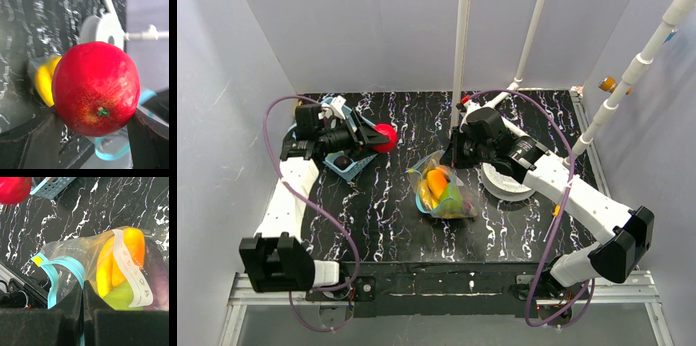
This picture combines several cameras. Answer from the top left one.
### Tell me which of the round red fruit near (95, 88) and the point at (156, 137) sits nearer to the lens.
Should be the point at (156, 137).

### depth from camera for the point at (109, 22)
About 0.507 m from the camera.

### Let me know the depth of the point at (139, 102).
About 0.273 m.

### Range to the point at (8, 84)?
Depth: 0.338 m.

